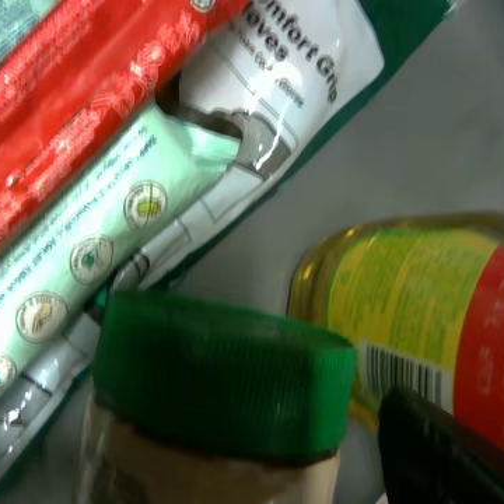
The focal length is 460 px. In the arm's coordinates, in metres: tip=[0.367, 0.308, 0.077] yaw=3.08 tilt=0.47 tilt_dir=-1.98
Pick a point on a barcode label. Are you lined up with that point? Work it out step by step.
Barcode label: pixel (389, 370)
Spot straight below the gripper: (180, 413)
Offset right in the image ≈ 0.051 m
Offset up in the image ≈ 0.007 m
Image right, in the arm's axes = (cos(yaw), sin(yaw)) = (cos(3.08), sin(3.08)) = (-0.998, 0.062)
Image up, in the arm's axes = (-sin(yaw), cos(yaw)) = (-0.062, -0.998)
Move = offset right * image right + offset up * image up = 0.051 * (-0.998, 0.062) + 0.007 * (-0.062, -0.998) = (-0.051, -0.004) m
Target = tip + move = (0.367, 0.308) + (-0.051, -0.004) = (0.316, 0.304) m
Length of the move = sqrt((-0.051)^2 + (-0.004)^2) = 0.051 m
Lined up (within 0.02 m)? 0.051 >= 0.02, so no
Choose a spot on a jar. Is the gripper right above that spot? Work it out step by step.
Jar: pixel (165, 457)
Spot straight below the gripper: (180, 413)
Offset right in the image ≈ -0.005 m
Offset up in the image ≈ -0.002 m
Image right, in the arm's axes = (cos(yaw), sin(yaw)) = (cos(3.08), sin(3.08)) = (-0.998, 0.062)
Image up, in the arm's axes = (-sin(yaw), cos(yaw)) = (-0.062, -0.998)
Move = offset right * image right + offset up * image up = -0.005 * (-0.998, 0.062) + (-0.002) * (-0.062, -0.998) = (0.005, 0.002) m
Target = tip + move = (0.367, 0.308) + (0.005, 0.002) = (0.372, 0.310) m
Length of the move = sqrt(0.005^2 + 0.002^2) = 0.005 m
Lined up (within 0.02 m)? 0.005 < 0.02, so yes
